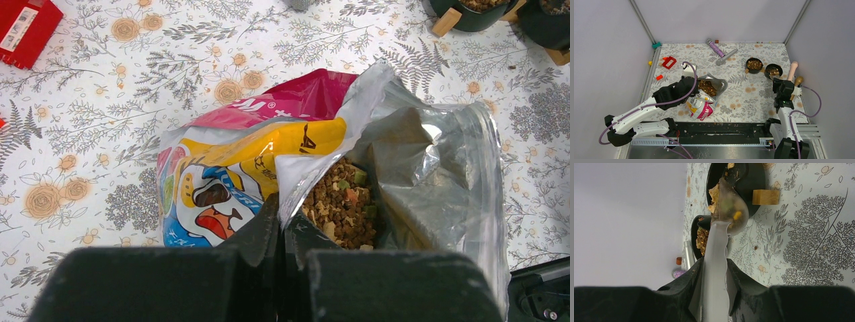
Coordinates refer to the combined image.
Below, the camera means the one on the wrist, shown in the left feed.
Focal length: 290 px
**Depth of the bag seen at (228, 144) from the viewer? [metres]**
0.166

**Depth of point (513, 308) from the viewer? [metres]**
0.395

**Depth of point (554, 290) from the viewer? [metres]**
0.398

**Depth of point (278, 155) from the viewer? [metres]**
0.139

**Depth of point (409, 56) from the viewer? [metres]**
0.463

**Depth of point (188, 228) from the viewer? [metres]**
0.173

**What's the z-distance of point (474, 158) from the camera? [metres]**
0.211

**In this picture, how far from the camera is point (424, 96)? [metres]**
0.452

